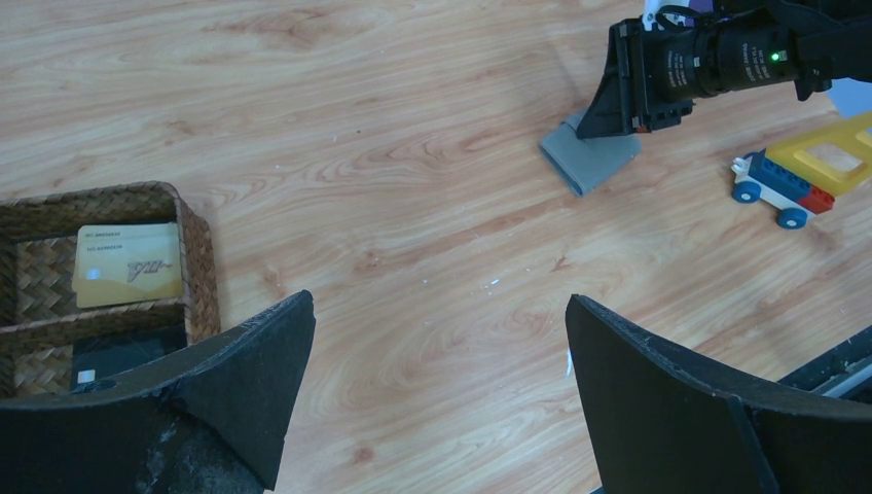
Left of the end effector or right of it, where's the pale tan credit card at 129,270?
left
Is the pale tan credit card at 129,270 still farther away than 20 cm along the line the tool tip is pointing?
Nope
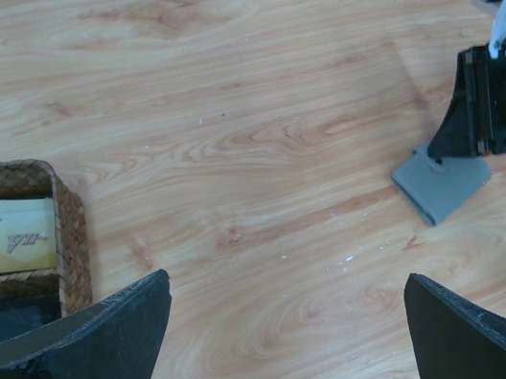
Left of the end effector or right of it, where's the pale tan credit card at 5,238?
left
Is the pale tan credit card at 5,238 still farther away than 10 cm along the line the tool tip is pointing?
Yep
